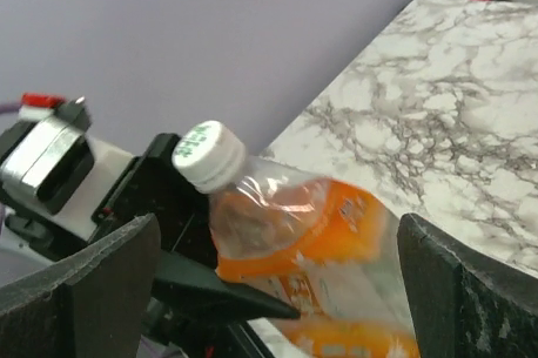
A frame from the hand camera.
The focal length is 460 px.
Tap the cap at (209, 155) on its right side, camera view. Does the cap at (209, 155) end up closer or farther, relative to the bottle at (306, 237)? Farther
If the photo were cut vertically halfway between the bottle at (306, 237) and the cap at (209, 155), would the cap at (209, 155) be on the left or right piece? Left
